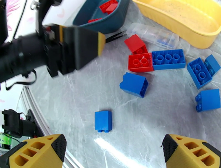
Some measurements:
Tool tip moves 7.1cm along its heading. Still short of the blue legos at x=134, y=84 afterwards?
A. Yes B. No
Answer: A.
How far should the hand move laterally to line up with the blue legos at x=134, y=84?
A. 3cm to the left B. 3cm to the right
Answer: B.
